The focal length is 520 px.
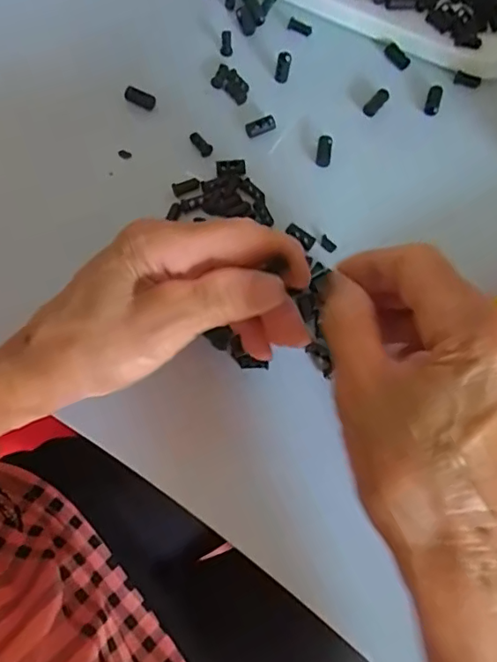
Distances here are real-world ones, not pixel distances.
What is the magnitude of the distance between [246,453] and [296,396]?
43mm

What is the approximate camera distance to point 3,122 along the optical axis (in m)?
0.418

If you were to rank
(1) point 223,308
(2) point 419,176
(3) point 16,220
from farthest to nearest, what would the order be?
(3) point 16,220
(2) point 419,176
(1) point 223,308

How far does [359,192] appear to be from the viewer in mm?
324

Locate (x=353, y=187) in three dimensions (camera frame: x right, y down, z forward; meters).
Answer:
(0.066, -0.090, 0.325)

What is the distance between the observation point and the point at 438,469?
161 mm

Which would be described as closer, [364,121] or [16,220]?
[364,121]

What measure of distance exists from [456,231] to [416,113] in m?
0.085

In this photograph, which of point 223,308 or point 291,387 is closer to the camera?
point 223,308

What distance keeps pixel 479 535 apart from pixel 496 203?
0.766 ft

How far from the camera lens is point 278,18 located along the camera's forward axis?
0.353 metres

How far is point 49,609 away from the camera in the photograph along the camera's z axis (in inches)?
11.47

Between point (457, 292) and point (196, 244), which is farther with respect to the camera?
point (196, 244)

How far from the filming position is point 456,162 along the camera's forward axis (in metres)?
0.333

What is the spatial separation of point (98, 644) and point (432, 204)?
34.1cm

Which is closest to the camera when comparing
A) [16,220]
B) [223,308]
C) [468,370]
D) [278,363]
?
[468,370]

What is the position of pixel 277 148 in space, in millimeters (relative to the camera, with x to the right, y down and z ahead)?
(18, -114, 326)

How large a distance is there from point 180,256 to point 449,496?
5.31 inches

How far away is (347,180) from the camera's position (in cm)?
32.5

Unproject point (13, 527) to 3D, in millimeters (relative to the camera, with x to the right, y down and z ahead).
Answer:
(-157, 132, 349)

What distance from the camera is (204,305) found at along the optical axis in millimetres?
212

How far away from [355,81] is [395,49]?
38 mm

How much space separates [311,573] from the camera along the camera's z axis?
0.942 ft
